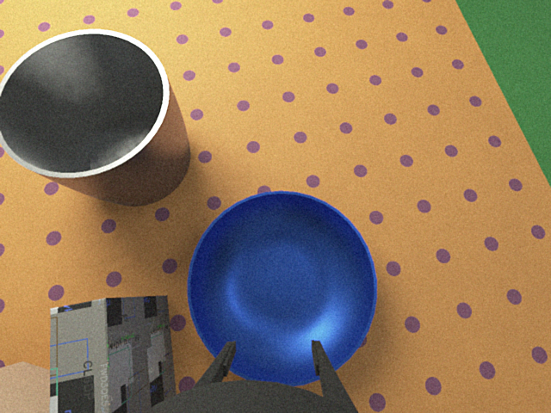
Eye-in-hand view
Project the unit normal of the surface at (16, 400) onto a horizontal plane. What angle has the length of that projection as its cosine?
About 0 degrees

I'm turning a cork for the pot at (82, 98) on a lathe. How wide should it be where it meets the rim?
About 13.1 centimeters

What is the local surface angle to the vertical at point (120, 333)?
About 0 degrees

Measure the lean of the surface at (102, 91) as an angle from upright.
About 6 degrees

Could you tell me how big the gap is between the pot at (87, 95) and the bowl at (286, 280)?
About 6.4 centimeters

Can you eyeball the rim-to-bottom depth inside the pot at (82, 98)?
About 11.3 centimeters

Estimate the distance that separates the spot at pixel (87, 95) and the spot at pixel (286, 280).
About 28.7 centimeters

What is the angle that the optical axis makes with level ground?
About 74 degrees

